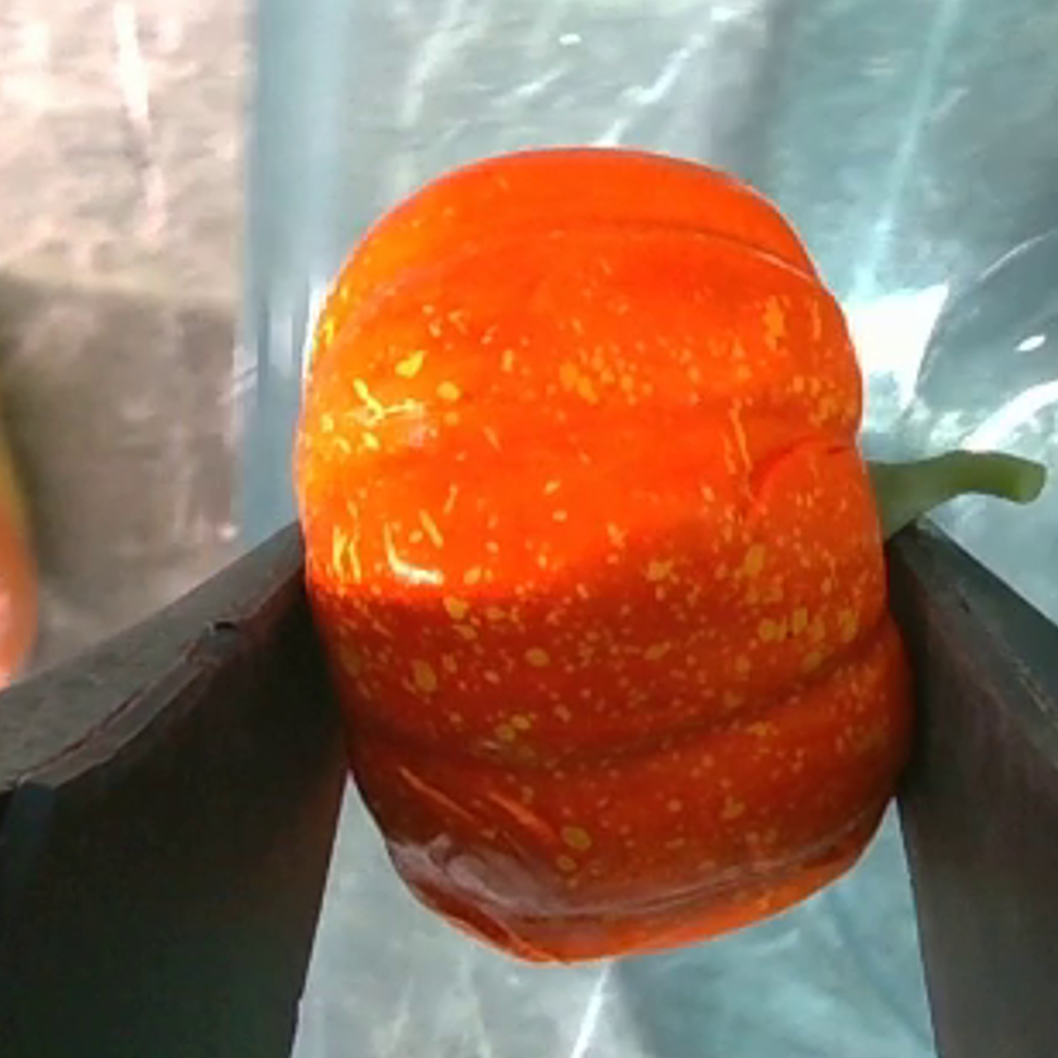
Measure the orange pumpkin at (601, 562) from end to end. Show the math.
Physical size ≈ 7.1 cm
Edges: (436, 908), (771, 208)
Apparent size = sqrt((771 - 436)^2 + (908 - 208)^2) = 776 px
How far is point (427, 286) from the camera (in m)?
0.12
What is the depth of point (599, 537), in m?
0.11
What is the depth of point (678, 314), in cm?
11.3
